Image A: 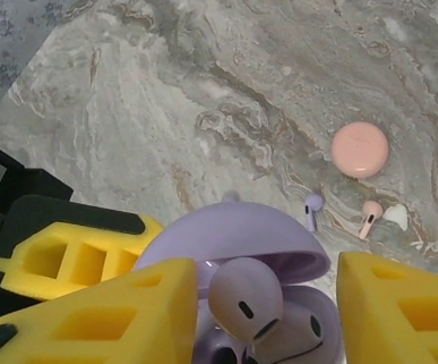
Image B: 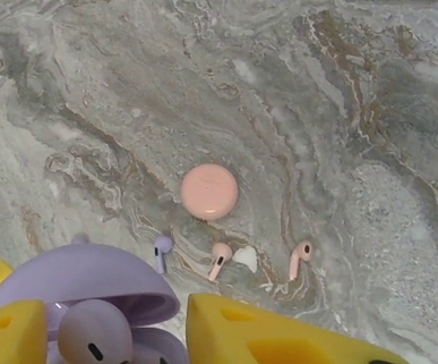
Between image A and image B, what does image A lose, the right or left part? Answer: Right
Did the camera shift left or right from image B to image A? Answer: Left
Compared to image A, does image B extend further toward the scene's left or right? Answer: Right
